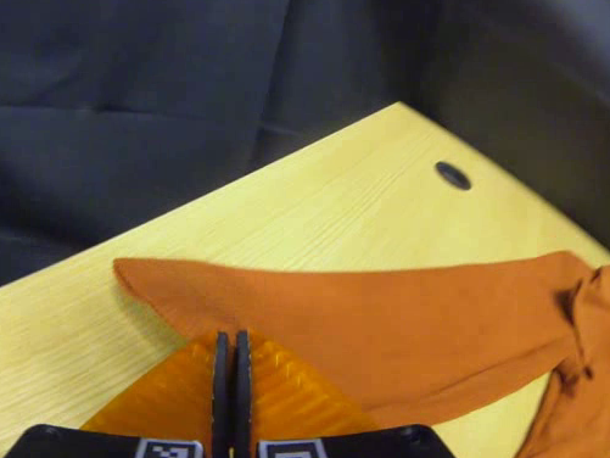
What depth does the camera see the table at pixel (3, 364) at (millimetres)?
~148 millimetres

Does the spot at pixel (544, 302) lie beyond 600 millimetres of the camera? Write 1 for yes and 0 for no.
0

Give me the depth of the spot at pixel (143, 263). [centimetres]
~22.6 centimetres

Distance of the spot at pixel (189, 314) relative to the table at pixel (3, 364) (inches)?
~4.5 inches

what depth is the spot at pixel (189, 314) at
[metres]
~0.213 metres

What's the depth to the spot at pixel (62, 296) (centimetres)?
~19.3 centimetres

